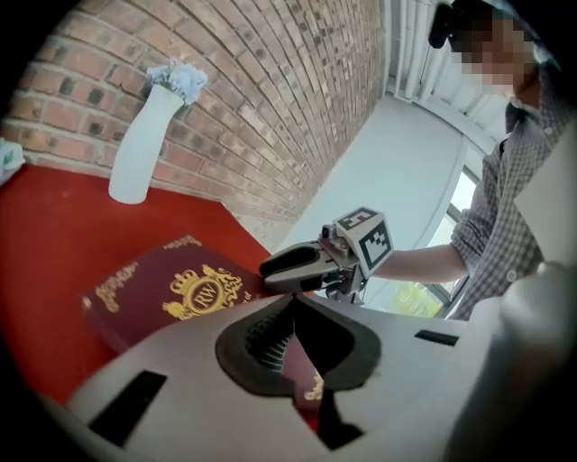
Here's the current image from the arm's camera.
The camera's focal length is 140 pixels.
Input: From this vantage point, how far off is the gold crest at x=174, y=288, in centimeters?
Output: 9.4 cm or so.
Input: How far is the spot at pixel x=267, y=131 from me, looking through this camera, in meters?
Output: Maybe 0.483 m.
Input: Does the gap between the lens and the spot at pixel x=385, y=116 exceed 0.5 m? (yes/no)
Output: yes
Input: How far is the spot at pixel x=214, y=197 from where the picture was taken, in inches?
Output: Around 19.5 in.
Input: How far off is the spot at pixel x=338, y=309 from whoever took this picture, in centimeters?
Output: About 8.1 cm from the camera.
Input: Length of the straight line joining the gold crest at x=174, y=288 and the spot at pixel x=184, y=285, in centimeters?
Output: About 1.0 cm, straight-line.
